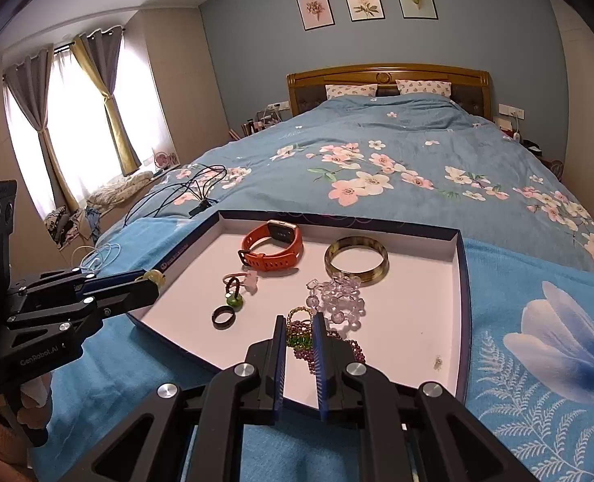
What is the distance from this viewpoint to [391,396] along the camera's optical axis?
6.1 cm

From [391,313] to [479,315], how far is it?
77 millimetres

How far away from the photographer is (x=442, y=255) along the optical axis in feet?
0.708

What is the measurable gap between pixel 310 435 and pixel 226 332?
112mm

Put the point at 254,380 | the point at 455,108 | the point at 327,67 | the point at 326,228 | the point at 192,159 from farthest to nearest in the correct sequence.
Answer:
the point at 192,159, the point at 327,67, the point at 455,108, the point at 326,228, the point at 254,380

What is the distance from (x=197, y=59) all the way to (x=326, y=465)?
314.5 cm

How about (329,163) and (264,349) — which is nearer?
(264,349)

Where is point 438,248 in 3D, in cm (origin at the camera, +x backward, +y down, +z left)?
(-21.7, 0.5, -13.9)

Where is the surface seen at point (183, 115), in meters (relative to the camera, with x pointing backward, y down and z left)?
(-2.160, -1.328, 1.163)

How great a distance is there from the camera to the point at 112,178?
1.975 meters

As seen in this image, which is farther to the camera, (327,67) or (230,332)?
(327,67)

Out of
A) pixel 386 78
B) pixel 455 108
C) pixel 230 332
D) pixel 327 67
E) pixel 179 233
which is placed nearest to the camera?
pixel 230 332

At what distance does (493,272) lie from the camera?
0.600 ft

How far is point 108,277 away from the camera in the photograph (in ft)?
0.465

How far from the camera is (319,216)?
270 millimetres

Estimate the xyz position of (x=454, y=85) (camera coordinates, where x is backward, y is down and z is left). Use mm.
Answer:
(-1354, -1231, -1197)

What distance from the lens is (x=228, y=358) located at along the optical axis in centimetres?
17.4

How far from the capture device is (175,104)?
2037 millimetres

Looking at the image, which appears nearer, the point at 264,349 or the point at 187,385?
the point at 264,349

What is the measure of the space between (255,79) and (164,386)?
2820 millimetres

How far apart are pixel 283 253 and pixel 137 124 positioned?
267.5 centimetres

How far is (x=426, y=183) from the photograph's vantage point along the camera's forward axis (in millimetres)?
536

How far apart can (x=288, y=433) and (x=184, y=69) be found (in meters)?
2.961
